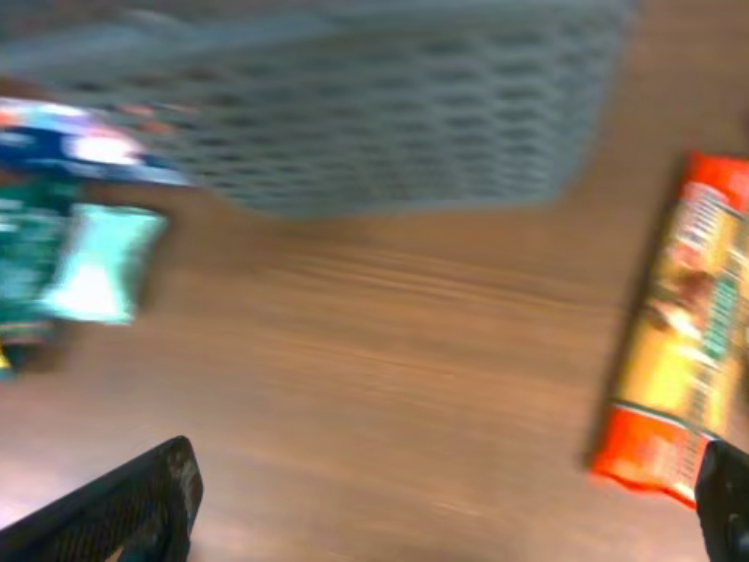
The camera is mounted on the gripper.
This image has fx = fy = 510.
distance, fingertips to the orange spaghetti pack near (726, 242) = 39.2 cm
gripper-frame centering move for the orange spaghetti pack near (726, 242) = right: 22.2 cm / down: 7.1 cm
